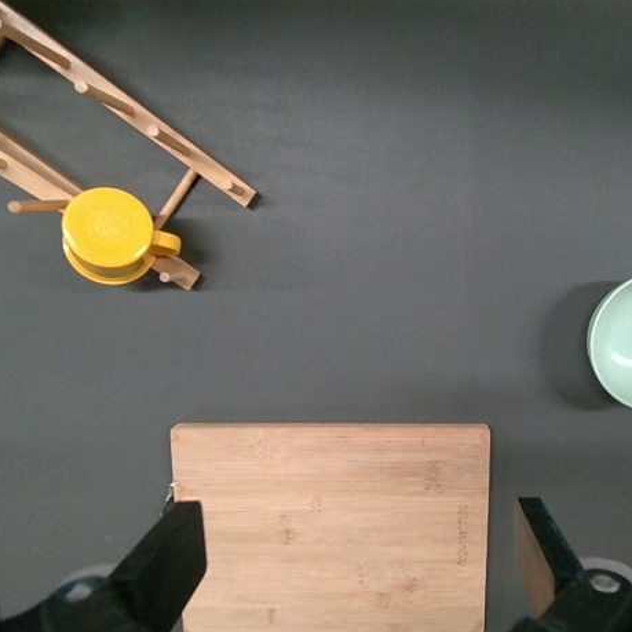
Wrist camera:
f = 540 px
<question>Gripper needs to go left or right to reach the cutting board at (346, 529)?
[a] left
[b] right</question>
<answer>a</answer>
<question>Gripper needs to go left or right to reach the yellow cup at (113, 244)?
[a] right
[b] left</question>
<answer>b</answer>
<question>Looking down the gripper's axis, how far ahead of the tips is the yellow cup at (113, 244)?
[a] 28.0 centimetres
[b] 16.2 centimetres
[c] 48.3 centimetres</question>
<answer>a</answer>
<question>Along the gripper frame's vertical axis, how far is the yellow cup at (113, 244) from where the gripper points?
[a] 11.0 centimetres down
[b] 11.0 centimetres up</question>
<answer>b</answer>
